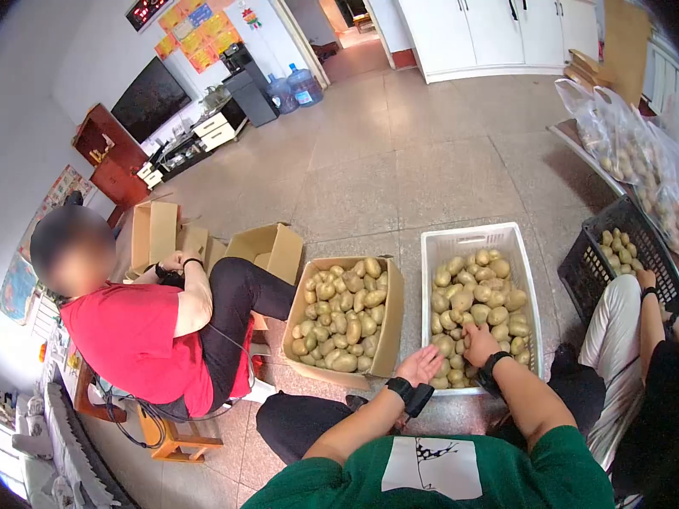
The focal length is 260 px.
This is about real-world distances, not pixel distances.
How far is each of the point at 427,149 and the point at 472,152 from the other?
0.965 feet

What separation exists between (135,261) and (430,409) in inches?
62.47

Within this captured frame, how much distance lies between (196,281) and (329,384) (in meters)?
0.606

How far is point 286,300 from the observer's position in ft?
3.090

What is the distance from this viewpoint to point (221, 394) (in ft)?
2.316

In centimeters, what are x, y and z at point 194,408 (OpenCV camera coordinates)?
(-43.2, 47.2, 60.3)

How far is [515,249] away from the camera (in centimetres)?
68.2

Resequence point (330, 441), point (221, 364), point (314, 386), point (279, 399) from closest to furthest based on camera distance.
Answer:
1. point (330, 441)
2. point (279, 399)
3. point (221, 364)
4. point (314, 386)

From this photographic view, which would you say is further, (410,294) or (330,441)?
(410,294)

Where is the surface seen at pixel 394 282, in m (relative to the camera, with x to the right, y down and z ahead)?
(0.180, 0.092, 0.842)

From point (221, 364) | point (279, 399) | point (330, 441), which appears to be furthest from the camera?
point (221, 364)

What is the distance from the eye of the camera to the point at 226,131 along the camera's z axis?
2700 millimetres

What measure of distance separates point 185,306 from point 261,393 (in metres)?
0.475

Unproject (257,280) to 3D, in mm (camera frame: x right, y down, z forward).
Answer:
(-262, 84, 807)

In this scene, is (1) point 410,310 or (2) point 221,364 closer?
(2) point 221,364

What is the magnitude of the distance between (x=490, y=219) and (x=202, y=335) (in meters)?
1.187

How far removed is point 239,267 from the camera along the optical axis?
29.90 inches

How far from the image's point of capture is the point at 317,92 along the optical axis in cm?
257.2

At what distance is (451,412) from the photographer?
2.266 feet

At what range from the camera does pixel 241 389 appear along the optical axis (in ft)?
2.563

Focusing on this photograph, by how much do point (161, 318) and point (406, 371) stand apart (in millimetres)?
577

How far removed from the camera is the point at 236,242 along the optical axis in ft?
4.127

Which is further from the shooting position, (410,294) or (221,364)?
(410,294)
